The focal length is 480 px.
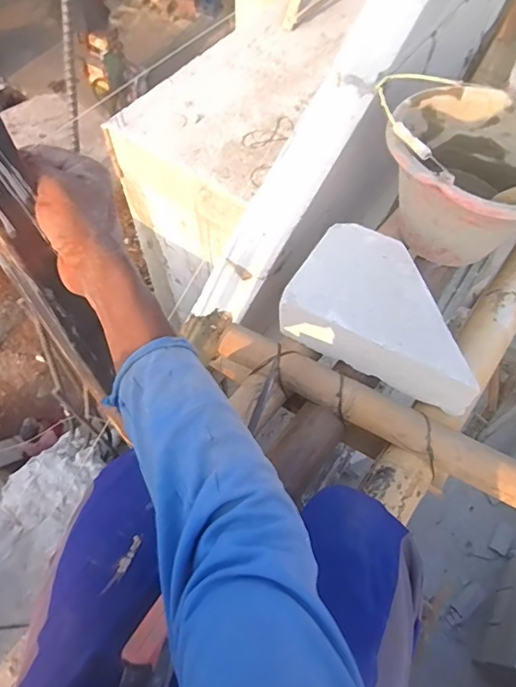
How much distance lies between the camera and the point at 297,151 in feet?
2.877

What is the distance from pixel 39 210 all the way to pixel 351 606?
17.66 inches

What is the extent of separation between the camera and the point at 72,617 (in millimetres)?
461

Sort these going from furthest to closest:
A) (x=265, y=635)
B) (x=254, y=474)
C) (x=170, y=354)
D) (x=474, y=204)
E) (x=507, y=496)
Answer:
(x=474, y=204), (x=507, y=496), (x=170, y=354), (x=254, y=474), (x=265, y=635)

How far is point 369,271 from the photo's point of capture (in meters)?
0.726

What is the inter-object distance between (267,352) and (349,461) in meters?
0.759

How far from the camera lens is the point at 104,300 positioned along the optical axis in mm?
364

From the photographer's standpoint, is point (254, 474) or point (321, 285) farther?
point (321, 285)

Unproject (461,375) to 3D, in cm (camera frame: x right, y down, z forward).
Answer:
(28.2, 4.5, 64.6)

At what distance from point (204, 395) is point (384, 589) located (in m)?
0.310

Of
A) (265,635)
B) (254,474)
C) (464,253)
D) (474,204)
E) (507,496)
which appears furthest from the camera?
(464,253)

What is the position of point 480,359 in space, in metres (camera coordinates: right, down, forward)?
(0.363, 0.026, 0.759)

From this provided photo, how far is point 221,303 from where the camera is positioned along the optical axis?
0.911m

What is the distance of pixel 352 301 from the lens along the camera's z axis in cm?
70.1

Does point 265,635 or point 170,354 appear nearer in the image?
point 265,635

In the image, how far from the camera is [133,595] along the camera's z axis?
46.1 cm

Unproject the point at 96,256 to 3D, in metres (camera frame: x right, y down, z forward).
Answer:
(-0.116, -0.063, 0.358)

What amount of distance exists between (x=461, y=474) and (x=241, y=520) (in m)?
0.473

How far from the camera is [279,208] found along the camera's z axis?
88.1cm

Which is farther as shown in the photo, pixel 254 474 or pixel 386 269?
pixel 386 269

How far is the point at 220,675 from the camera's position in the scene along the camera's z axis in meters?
0.213

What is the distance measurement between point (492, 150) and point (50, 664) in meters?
0.982

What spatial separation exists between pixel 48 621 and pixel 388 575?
34.5cm
